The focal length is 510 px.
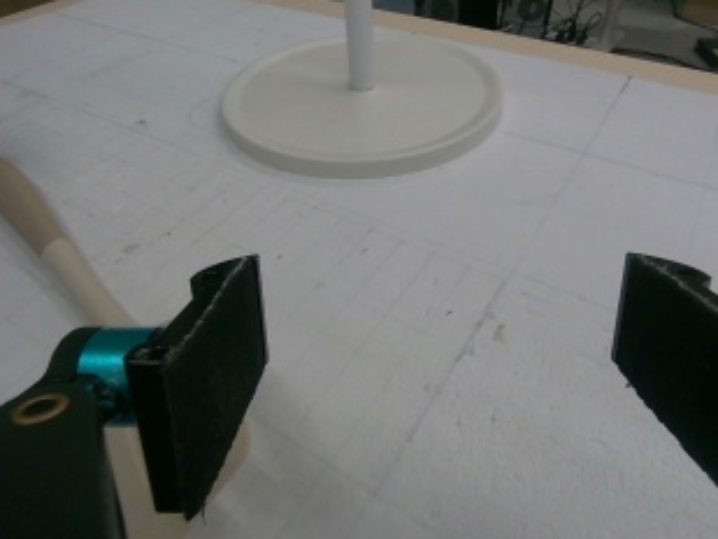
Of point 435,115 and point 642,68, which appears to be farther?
point 642,68

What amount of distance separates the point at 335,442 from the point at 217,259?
0.408 ft

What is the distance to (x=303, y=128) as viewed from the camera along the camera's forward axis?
1.115 ft

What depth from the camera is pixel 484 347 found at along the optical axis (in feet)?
0.717

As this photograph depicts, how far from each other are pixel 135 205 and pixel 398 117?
0.177m

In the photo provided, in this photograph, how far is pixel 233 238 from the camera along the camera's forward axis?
0.282 metres

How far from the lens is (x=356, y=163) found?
309 millimetres

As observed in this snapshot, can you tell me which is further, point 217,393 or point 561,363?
point 561,363

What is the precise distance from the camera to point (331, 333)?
231 millimetres

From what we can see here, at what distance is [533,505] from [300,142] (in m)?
0.246

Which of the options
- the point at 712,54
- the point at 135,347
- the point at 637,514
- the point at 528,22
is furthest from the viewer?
the point at 712,54

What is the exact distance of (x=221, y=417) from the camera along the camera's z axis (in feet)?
0.273

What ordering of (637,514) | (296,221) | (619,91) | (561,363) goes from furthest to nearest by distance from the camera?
(619,91)
(296,221)
(561,363)
(637,514)

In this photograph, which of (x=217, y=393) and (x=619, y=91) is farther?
(x=619, y=91)

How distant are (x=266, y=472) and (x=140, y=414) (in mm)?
131

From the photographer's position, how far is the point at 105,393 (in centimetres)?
7.4

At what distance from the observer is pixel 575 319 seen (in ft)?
0.738

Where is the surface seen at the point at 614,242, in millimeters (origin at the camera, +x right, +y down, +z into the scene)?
(135, -14, 259)

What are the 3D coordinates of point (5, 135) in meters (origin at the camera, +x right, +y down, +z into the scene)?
(-0.257, -0.098, 0.381)

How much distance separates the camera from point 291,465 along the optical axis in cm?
18.8

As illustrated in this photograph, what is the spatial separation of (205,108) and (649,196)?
0.317 metres

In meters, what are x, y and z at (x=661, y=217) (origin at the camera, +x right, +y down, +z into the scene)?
(0.168, -0.029, 0.270)

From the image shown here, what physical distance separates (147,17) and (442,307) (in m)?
0.503
